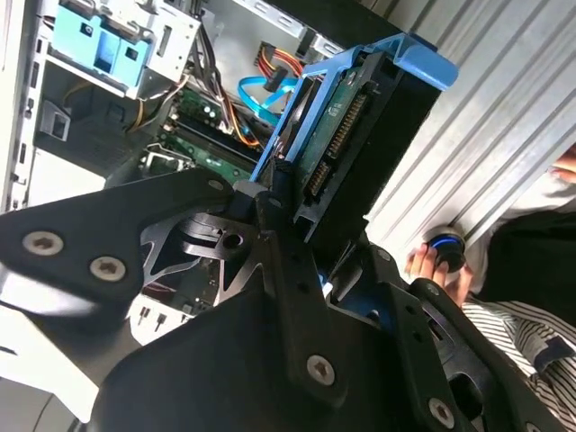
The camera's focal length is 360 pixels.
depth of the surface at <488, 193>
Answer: Approx. 0.563 meters.
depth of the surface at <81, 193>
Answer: Approx. 0.418 meters.
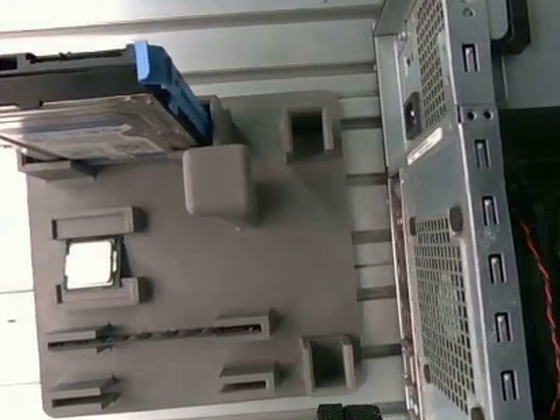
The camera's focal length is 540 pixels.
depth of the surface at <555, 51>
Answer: Approx. 0.219 meters.
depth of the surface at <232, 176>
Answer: Approx. 0.233 meters.
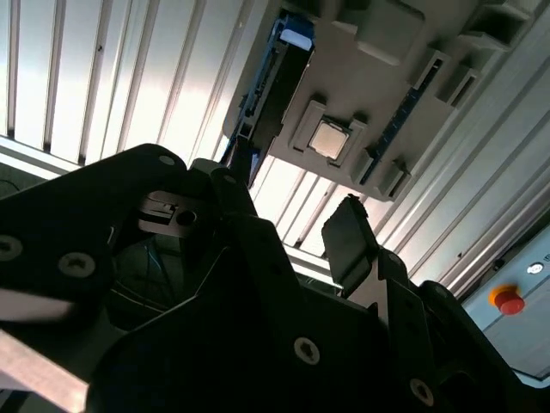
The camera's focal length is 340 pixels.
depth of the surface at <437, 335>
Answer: Approx. 0.101 meters.
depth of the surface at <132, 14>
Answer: Approx. 0.313 meters.
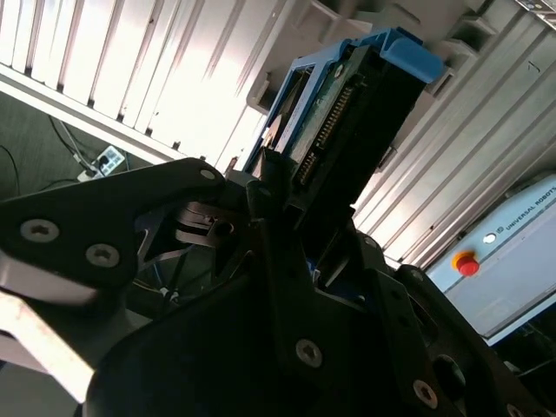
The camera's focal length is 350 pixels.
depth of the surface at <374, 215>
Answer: Approx. 0.526 meters.
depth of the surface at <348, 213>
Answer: Approx. 0.115 meters.
